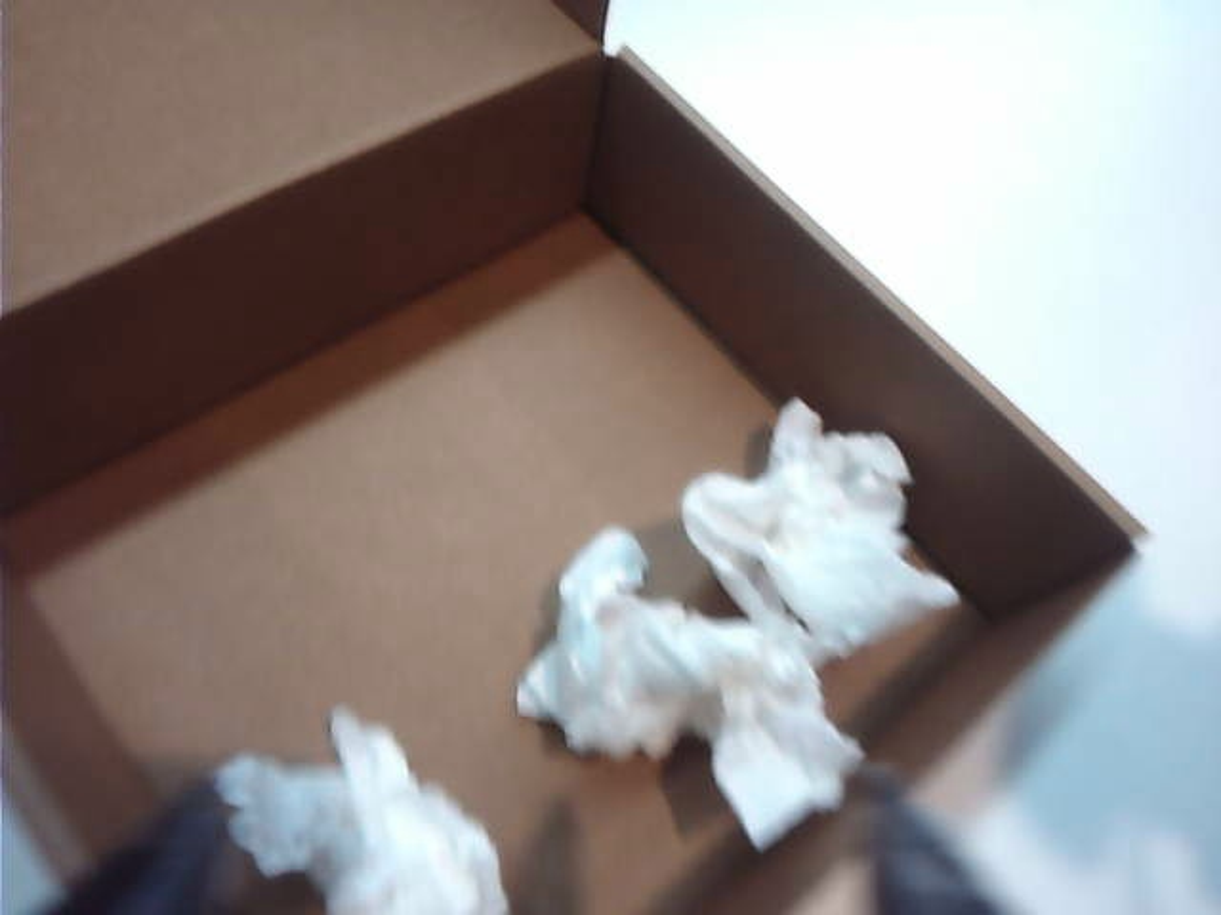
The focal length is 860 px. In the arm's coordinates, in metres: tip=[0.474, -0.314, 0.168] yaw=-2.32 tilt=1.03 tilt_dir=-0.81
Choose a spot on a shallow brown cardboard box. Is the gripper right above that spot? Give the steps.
Shallow brown cardboard box: at (243, 185)
Where the gripper would land: (524, 882)
Error right in the image: about -0.075 m
Error up in the image: about 0.136 m
Image right, in the arm's axes = (cos(yaw), sin(yaw)) = (cos(-2.32), sin(-2.32)) = (-0.681, -0.732)
Image up, in the arm's axes = (-sin(yaw), cos(yaw)) = (0.732, -0.681)
Move = error right * image right + error up * image up = -0.075 * (-0.681, -0.732) + 0.136 * (0.732, -0.681) = (0.151, -0.038) m
Goal = tip + move = (0.474, -0.314) + (0.151, -0.038) = (0.625, -0.352) m
Length of the move = sqrt(0.151^2 + (-0.038)^2) = 0.156 m
Lined up (within 0.02 m)? 0.156 >= 0.02, so no
